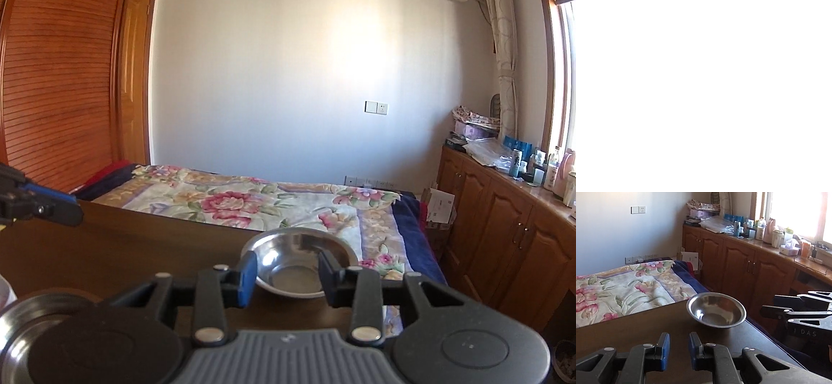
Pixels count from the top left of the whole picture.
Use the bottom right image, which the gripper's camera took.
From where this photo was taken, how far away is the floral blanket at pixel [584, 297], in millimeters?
912

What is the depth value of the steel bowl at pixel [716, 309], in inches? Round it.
16

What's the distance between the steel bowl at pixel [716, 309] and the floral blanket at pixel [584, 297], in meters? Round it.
0.81

